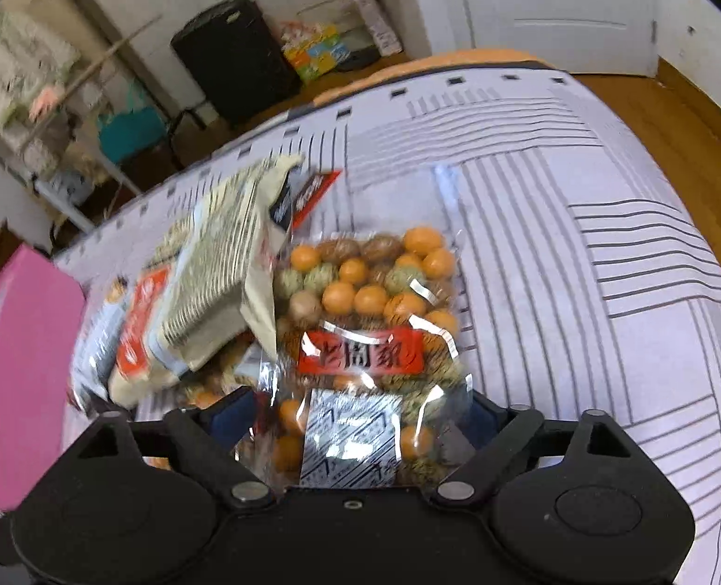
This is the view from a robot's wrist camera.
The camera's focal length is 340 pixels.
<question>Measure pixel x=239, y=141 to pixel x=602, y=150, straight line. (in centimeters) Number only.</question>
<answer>37</answer>
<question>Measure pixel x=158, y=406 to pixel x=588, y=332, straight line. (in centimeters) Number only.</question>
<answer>26</answer>
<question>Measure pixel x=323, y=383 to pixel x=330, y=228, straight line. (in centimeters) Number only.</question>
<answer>11</answer>
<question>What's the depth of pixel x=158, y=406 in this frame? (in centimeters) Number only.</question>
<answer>20</answer>
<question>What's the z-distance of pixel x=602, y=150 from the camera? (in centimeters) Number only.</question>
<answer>19</answer>
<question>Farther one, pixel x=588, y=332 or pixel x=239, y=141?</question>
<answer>pixel x=239, y=141</answer>
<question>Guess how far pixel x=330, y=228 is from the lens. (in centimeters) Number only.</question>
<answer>22</answer>
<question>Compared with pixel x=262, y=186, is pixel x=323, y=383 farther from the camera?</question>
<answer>no</answer>
